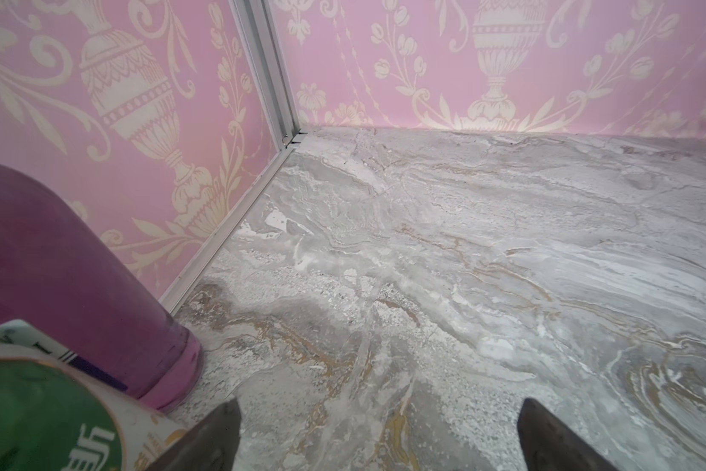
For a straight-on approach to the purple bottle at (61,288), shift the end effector 13.1cm left and 2.1cm up.
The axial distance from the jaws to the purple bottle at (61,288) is 4.1cm.
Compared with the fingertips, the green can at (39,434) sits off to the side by 10.5cm left.
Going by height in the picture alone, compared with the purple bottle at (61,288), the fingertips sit lower.
